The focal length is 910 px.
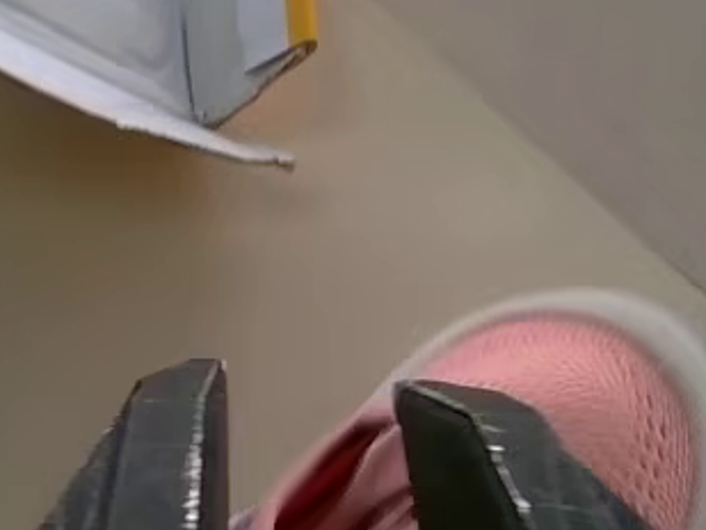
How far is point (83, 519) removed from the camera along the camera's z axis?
67 mm

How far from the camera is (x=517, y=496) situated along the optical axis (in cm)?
7.5

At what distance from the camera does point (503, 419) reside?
87mm

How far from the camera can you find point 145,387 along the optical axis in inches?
3.36

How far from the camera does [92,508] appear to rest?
0.224 feet

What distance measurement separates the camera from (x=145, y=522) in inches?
2.62

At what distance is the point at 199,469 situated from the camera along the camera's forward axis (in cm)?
7.3
